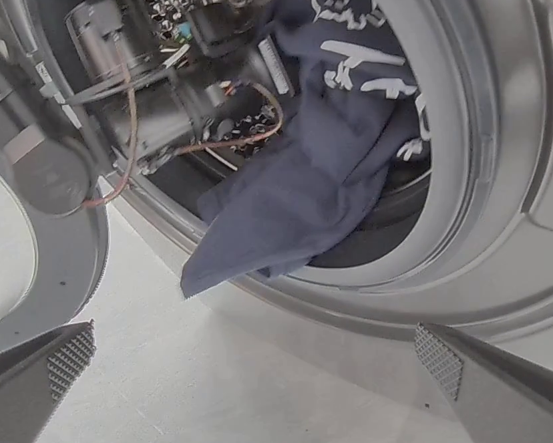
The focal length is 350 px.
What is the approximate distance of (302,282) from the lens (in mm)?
299

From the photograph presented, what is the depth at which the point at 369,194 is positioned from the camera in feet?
0.831

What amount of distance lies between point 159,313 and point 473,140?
0.743m

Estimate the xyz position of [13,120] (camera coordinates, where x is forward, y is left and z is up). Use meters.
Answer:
(0.172, 0.163, 0.056)

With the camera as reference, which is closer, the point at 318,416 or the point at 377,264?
the point at 377,264

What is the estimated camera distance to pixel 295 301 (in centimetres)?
34.4

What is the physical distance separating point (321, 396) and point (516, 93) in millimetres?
525

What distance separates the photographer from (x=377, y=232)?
24.8 cm

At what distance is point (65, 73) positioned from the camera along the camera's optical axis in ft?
0.779

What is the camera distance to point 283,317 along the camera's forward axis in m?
0.404

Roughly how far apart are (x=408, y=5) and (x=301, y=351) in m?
0.498

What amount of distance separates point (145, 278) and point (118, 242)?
0.210 meters

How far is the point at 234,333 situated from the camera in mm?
646

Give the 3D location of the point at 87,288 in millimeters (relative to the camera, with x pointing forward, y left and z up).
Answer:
(408, 237, -94)

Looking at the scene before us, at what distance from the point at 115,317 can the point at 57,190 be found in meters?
0.664

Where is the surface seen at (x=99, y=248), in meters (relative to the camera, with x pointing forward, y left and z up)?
(0.387, 0.208, -0.038)

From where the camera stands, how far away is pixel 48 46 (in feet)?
0.696

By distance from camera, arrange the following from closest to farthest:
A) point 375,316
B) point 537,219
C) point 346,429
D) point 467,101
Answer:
1. point 467,101
2. point 537,219
3. point 375,316
4. point 346,429

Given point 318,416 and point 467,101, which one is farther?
point 318,416

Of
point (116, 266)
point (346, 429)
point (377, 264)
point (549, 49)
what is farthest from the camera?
point (116, 266)

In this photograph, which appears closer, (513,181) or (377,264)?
(513,181)

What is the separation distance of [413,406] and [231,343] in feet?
1.068

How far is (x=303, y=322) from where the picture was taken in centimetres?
36.9
